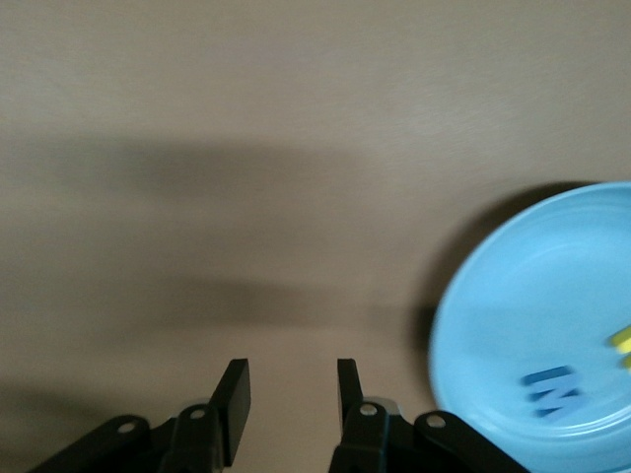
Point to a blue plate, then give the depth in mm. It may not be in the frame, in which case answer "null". (492, 325), 246 millimetres
